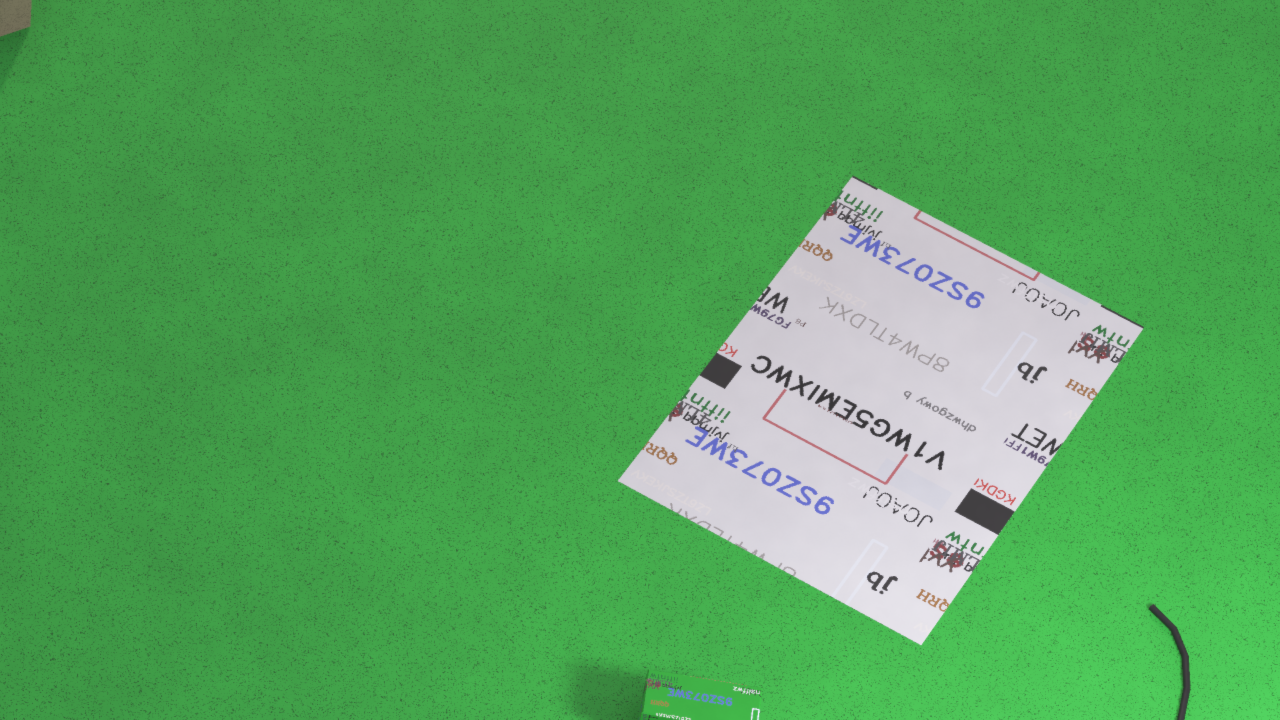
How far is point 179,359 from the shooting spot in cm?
329.0

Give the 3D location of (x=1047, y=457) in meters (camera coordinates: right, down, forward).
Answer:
(0.249, 0.060, 3.323)

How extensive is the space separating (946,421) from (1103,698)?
0.22 meters

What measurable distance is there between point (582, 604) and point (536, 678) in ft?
0.20

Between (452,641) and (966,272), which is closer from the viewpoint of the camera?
(452,641)

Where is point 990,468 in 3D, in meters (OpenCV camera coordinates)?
(0.214, 0.066, 3.313)

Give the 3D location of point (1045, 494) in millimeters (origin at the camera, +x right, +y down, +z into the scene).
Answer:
(247, 82, 3306)

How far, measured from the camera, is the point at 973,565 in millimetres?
3265

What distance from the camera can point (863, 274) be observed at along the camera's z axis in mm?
3396

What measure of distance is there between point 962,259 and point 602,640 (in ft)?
1.27

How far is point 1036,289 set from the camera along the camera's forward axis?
3406 mm

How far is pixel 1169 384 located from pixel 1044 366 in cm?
7.9

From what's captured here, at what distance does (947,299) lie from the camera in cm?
339.2

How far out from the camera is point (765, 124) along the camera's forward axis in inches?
136.39

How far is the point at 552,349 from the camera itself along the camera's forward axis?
3.33 metres

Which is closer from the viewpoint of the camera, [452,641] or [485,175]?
[452,641]

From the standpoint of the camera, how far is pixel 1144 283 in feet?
11.22

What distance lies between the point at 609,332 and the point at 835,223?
0.17 meters

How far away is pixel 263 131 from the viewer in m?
3.41

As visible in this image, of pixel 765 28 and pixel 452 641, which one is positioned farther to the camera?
pixel 765 28

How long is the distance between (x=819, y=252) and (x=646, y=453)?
0.20 m
